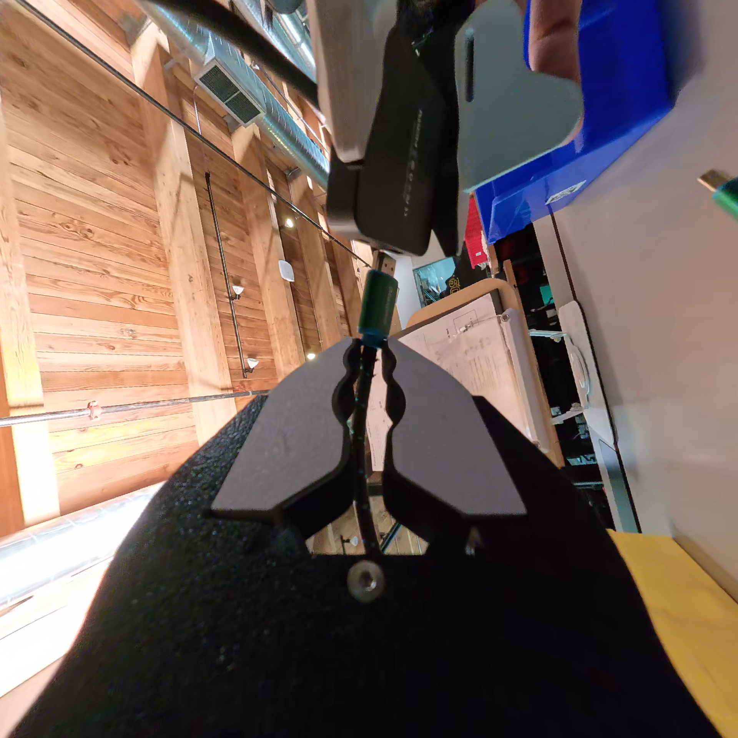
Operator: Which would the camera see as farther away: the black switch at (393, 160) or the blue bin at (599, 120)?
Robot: blue bin
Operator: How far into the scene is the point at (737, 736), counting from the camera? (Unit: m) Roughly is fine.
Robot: 0.16
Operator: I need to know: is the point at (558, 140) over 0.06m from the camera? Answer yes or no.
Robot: Yes
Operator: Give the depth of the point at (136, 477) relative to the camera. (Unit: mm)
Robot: 2297
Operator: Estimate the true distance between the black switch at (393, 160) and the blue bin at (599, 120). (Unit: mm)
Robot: 162
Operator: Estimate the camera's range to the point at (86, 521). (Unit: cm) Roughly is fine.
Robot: 140
